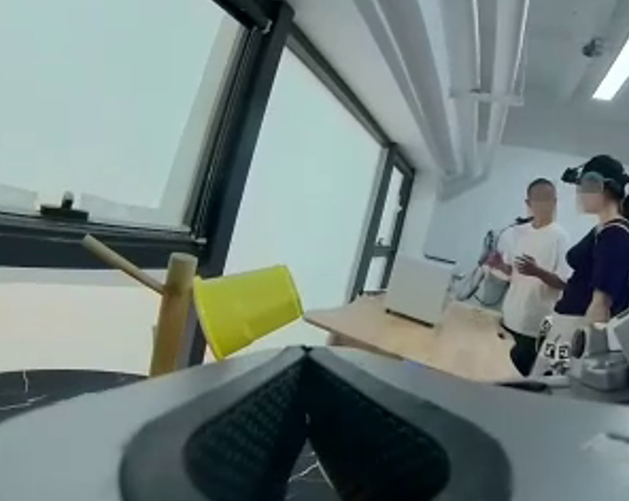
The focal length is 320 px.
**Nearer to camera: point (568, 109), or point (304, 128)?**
point (304, 128)

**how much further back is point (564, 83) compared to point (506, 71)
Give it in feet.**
about 5.5 feet

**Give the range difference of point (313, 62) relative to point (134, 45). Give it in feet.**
about 2.0 feet

